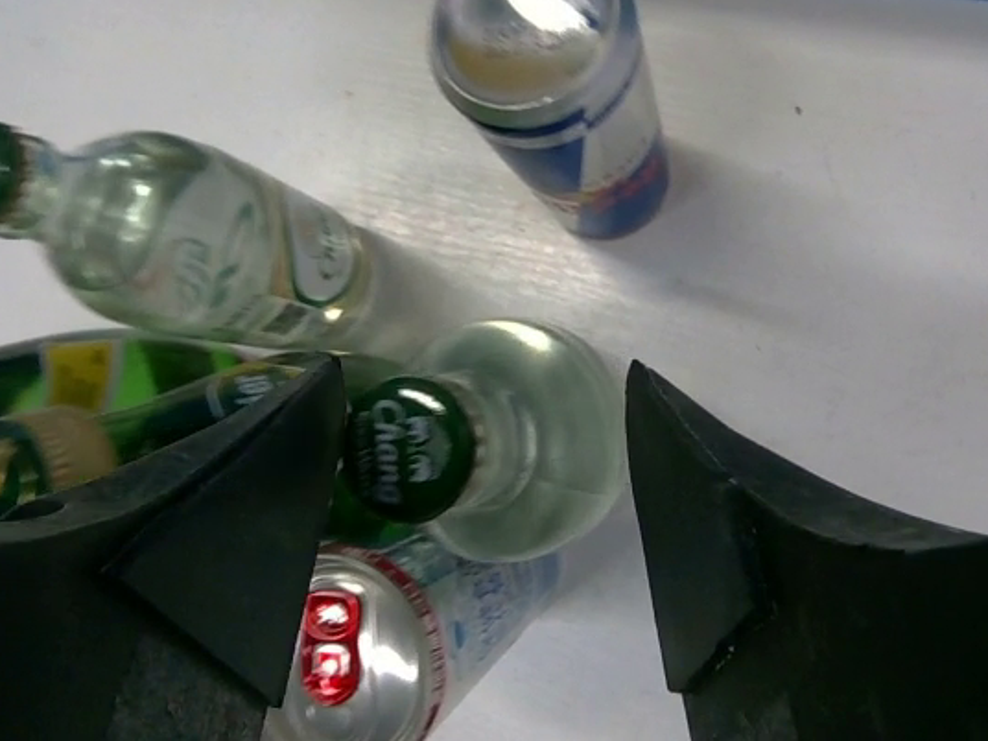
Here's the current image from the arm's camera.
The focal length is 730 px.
Input: How far must the fingertips go to be at the green bottle at (105,391) in m?
Output: roughly 0.149 m
